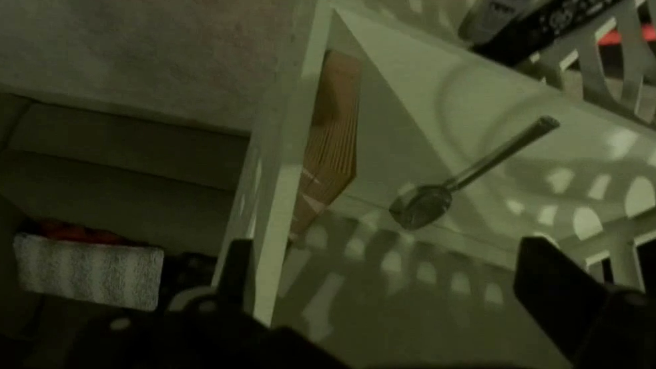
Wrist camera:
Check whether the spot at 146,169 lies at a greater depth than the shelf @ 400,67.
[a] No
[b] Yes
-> [b] Yes
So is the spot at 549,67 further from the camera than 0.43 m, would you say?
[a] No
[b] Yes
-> [b] Yes
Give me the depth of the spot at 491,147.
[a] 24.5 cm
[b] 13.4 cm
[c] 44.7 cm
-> [c] 44.7 cm
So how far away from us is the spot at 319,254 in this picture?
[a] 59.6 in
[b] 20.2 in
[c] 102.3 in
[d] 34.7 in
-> [b] 20.2 in
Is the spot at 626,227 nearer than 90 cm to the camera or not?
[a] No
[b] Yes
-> [b] Yes
